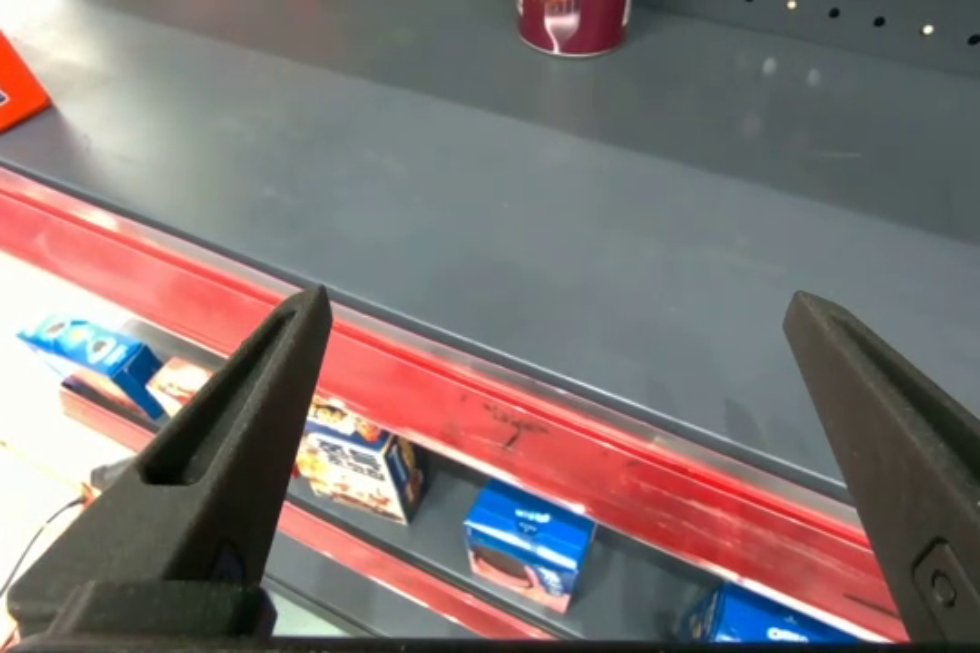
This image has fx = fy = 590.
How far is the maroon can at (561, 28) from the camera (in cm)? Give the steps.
Real size ≈ 7.4 cm
Endpoints: (519, 28), (625, 28)
Apparent size = 625 - 519 = 106 px
Depth = focal length * real size / apparent size = 590 * 7.4 / 106 = 41.2 cm
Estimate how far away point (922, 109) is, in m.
0.353
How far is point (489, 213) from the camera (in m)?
0.297
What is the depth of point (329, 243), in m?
0.282
